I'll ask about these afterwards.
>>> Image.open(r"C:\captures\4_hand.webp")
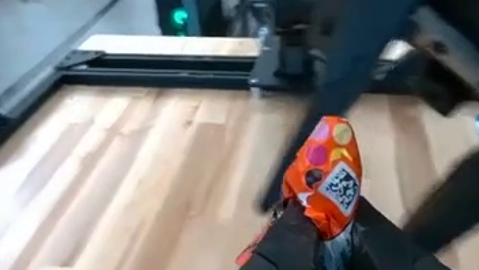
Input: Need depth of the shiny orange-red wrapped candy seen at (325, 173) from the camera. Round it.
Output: approximately 9cm
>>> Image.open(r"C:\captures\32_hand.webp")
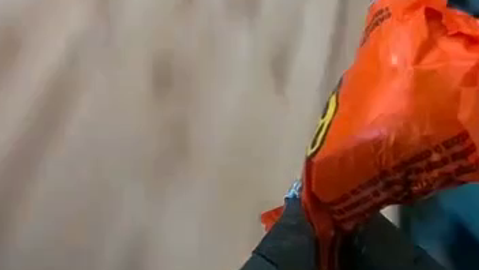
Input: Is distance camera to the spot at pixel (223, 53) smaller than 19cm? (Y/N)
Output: N
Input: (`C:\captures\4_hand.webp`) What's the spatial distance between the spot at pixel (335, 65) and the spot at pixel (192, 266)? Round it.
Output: approximately 33cm
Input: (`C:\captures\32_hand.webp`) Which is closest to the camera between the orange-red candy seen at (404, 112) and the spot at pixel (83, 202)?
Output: the orange-red candy seen at (404, 112)
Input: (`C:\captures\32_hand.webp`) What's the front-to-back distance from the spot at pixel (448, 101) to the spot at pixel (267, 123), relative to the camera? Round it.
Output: approximately 37cm
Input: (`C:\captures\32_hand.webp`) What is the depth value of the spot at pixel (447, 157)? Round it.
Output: approximately 7cm
